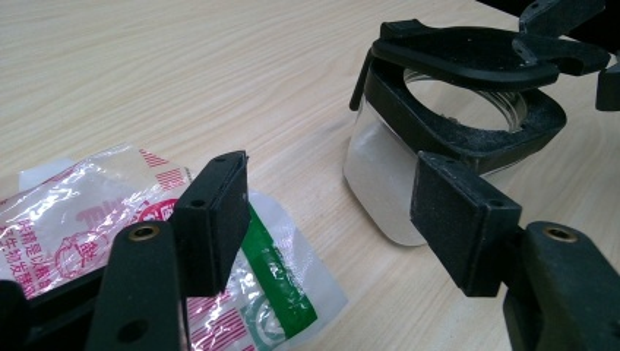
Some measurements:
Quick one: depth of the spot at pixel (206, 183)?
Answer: 81 millimetres.
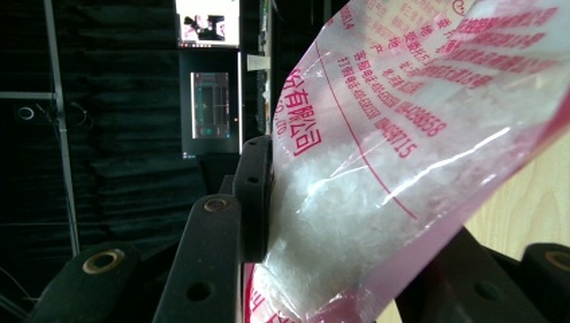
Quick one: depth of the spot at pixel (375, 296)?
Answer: 64 millimetres.
